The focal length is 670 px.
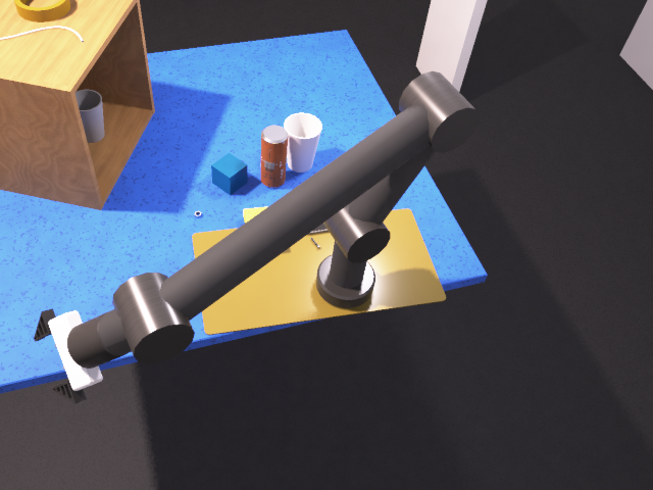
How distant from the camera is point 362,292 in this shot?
3.999ft

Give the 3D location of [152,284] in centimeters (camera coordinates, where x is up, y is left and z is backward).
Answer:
(-5.2, 23.0, -88.2)

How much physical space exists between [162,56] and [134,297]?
96.6 centimetres

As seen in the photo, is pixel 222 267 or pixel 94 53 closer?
pixel 222 267

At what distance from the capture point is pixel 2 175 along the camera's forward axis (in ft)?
4.278

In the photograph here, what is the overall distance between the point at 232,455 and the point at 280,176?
89.9 cm

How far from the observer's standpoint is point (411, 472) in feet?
6.218

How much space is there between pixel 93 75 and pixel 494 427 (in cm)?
146.9

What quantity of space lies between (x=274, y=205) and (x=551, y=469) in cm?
142.4

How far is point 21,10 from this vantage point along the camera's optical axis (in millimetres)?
1202

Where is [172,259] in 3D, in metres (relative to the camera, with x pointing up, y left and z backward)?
(-0.028, 0.293, -1.272)

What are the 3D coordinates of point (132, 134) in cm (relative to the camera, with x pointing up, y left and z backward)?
(24.2, 42.6, -145.8)

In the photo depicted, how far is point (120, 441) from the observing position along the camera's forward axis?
187.2cm

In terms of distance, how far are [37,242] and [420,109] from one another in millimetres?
774

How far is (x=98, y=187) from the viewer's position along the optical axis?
4.251ft

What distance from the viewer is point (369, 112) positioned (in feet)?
5.223

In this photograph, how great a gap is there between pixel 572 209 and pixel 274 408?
1.409 m

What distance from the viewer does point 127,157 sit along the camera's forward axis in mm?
1415

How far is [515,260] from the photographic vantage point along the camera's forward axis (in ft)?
7.920
